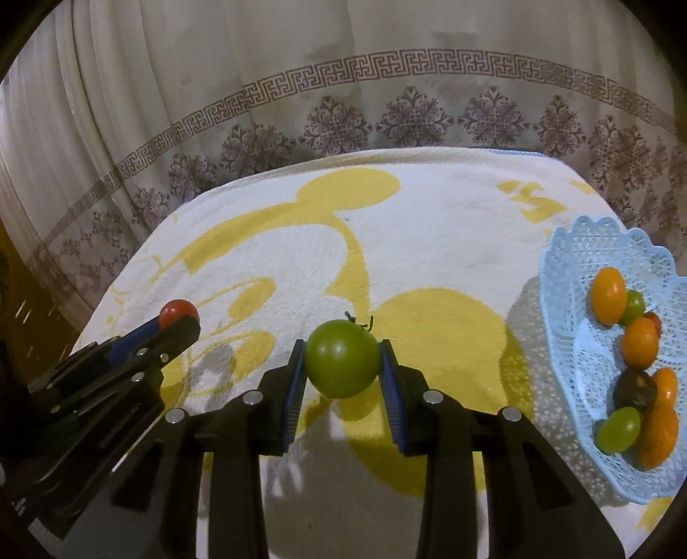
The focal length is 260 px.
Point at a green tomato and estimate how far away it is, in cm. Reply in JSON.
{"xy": [341, 363], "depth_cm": 10.1}
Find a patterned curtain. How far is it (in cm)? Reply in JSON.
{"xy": [344, 108], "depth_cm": 41.3}
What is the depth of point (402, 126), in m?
0.42
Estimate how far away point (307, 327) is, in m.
0.21
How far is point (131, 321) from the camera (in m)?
0.27
